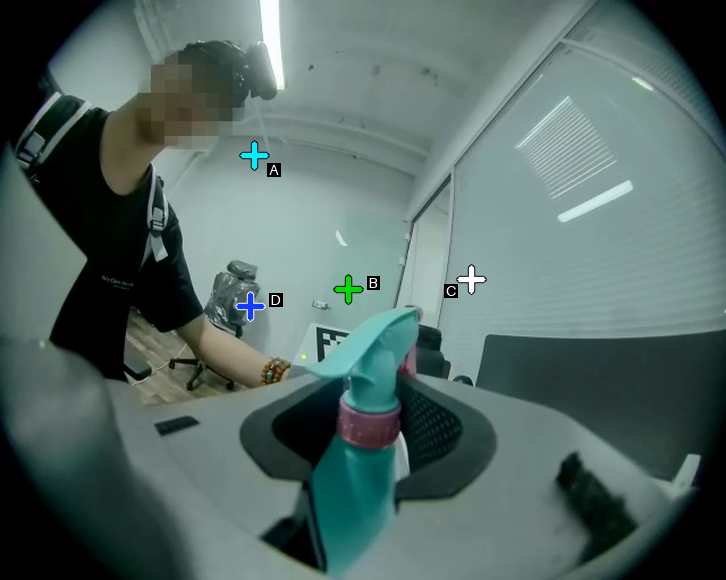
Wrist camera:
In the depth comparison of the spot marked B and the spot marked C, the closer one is the spot marked C.
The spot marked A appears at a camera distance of 2.06 meters.
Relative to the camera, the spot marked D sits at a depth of 1.55 meters.
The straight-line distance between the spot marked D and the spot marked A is 2.47 meters.
